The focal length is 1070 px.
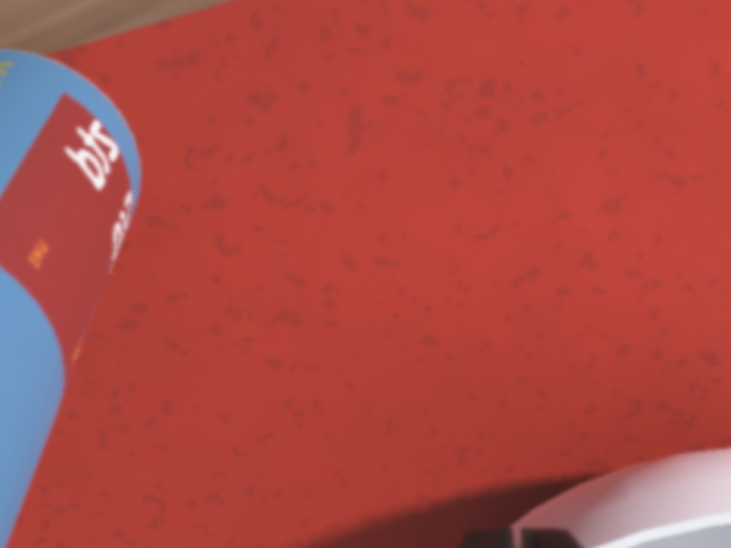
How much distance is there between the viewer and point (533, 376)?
275 mm

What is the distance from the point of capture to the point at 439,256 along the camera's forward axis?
255 mm

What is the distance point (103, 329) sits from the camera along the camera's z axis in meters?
0.267

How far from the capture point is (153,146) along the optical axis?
0.785 feet

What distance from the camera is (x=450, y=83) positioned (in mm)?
230

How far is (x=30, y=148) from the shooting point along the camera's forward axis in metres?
0.195

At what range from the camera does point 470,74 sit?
0.229 metres

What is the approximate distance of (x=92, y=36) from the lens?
0.226 meters
